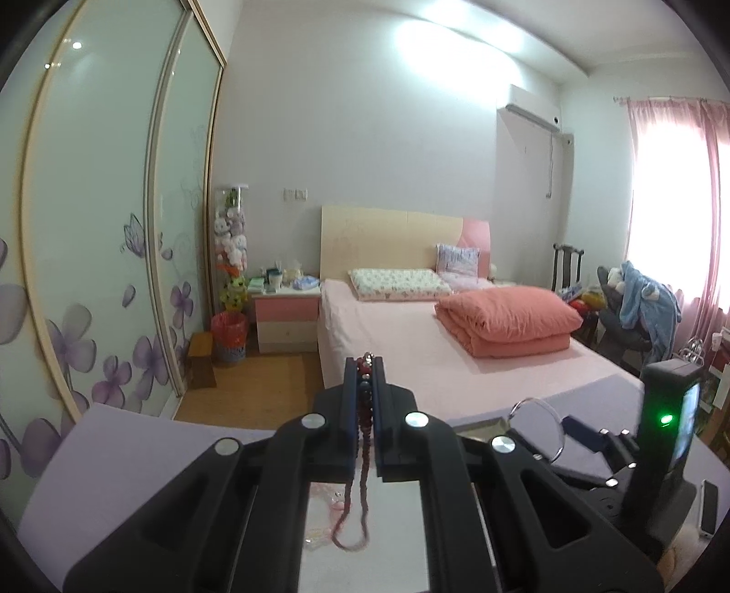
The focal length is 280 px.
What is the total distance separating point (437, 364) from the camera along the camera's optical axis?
1.13m

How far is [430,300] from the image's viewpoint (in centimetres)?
184.8

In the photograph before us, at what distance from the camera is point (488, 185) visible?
2.24 metres

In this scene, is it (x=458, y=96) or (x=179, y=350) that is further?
(x=458, y=96)

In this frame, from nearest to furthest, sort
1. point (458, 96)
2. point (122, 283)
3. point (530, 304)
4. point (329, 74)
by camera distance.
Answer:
point (122, 283)
point (530, 304)
point (329, 74)
point (458, 96)

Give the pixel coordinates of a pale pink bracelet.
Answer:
(332, 504)

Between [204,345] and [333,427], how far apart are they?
5.703 ft

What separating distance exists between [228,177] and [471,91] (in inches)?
88.52

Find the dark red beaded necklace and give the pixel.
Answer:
(360, 497)

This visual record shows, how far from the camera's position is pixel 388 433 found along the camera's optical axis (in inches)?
3.03

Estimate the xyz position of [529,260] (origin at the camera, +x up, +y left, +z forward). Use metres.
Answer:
(0.396, -1.750, 2.575)

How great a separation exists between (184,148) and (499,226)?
2.63 meters

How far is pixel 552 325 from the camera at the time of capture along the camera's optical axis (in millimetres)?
1158

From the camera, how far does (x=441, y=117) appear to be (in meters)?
1.97

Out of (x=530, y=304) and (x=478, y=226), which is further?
(x=478, y=226)

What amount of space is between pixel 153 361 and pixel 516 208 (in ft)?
10.17

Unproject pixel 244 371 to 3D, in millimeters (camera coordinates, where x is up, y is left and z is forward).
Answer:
(-475, 776, 1659)

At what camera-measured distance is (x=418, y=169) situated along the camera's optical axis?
6.829 feet

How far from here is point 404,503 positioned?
25.4cm
